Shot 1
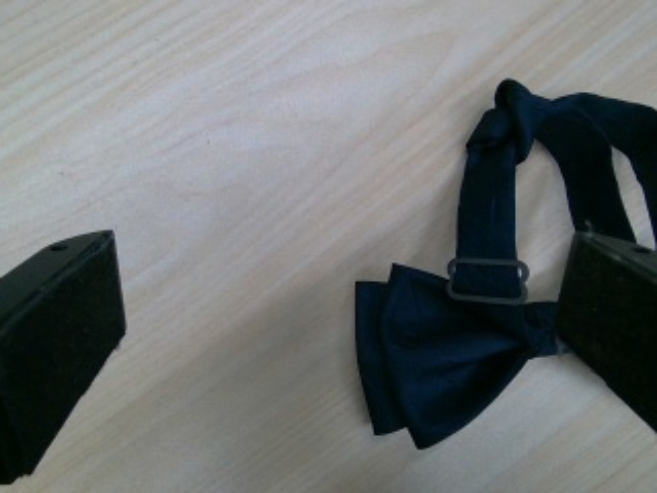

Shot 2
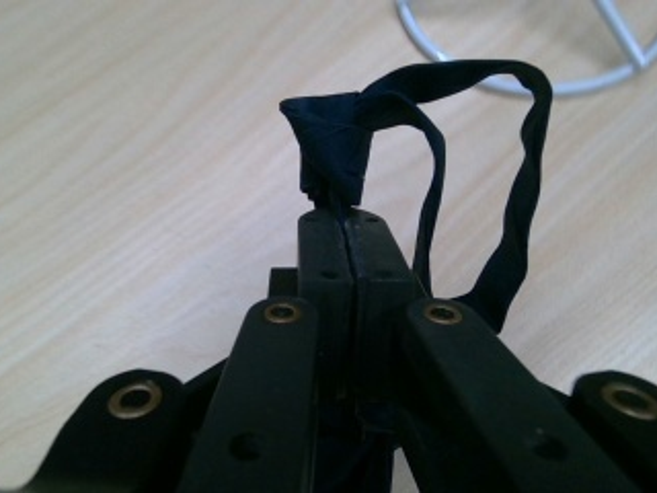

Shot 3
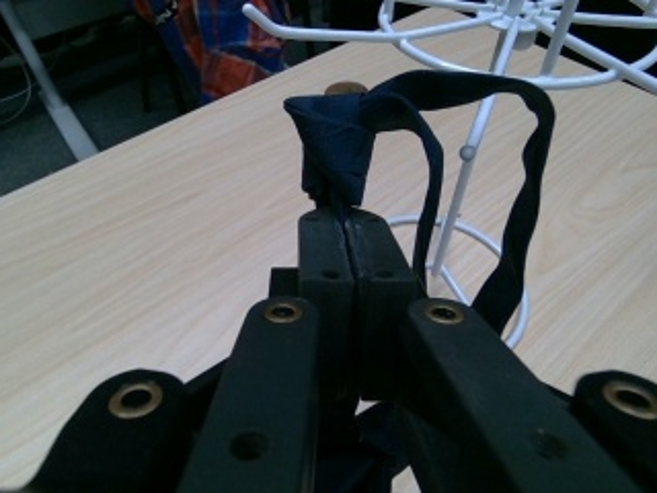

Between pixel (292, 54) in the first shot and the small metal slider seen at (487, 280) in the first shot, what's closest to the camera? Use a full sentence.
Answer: Between pixel (292, 54) in the first shot and the small metal slider seen at (487, 280) in the first shot, the one closer to the camera is the small metal slider seen at (487, 280) in the first shot.
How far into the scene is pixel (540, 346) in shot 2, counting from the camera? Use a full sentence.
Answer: The estimated depth of pixel (540, 346) in shot 2 from the camera is 17.5 centimetres.
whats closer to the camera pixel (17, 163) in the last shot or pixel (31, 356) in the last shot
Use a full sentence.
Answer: Between pixel (31, 356) in the last shot and pixel (17, 163) in the last shot, the nearer to the camera turns out to be pixel (31, 356) in the last shot.
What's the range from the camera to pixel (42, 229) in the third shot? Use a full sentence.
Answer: Pixel (42, 229) in the third shot appears at a camera distance of 37.2 centimetres.
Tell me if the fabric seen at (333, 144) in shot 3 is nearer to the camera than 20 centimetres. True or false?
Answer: true
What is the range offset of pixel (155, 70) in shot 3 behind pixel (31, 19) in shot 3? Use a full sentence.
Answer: Behind pixel (31, 19) in shot 3, at a greater camera distance, sits pixel (155, 70) in shot 3, by 25.3 centimetres.
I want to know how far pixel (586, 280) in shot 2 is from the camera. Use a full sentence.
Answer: The estimated depth of pixel (586, 280) in shot 2 from the camera is 18.2 centimetres.
